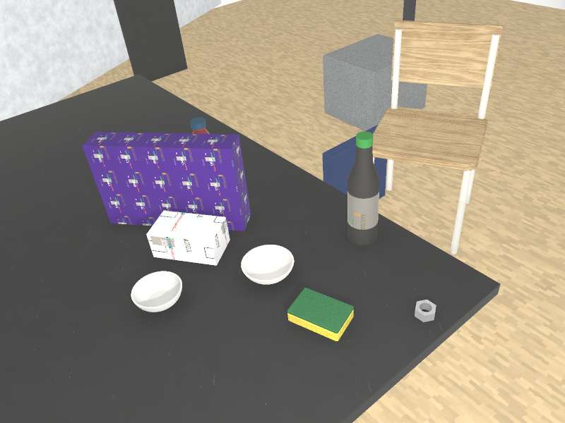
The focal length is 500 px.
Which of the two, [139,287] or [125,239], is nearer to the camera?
[139,287]

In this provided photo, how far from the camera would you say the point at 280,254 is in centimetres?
97.1

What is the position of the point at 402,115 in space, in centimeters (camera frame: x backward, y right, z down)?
(-224.2, 53.9, -43.2)

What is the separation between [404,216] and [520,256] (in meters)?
0.532

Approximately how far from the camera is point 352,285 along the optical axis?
0.913 metres

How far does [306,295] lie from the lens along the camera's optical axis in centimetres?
86.7

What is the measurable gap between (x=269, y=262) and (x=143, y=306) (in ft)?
0.808

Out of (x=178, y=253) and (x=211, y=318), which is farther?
(x=178, y=253)

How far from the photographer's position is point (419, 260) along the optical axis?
951 millimetres

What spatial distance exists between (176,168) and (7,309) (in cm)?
41.0

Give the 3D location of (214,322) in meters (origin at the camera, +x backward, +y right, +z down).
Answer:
(-0.871, -0.119, 0.193)

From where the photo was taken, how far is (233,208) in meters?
1.028

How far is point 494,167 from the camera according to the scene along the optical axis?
2665mm

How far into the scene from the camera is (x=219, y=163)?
965 mm

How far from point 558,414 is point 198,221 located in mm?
1332

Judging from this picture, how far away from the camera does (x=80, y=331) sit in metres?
0.879

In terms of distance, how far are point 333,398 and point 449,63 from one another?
1.733 m

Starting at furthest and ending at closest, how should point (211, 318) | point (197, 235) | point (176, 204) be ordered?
point (176, 204) > point (197, 235) > point (211, 318)

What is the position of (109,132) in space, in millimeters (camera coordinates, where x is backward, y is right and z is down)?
(-1033, -356, -162)

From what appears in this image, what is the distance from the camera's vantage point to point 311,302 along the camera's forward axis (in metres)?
0.854

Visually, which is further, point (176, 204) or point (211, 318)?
point (176, 204)

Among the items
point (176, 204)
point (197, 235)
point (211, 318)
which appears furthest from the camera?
point (176, 204)

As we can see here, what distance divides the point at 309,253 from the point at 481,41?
1452 mm
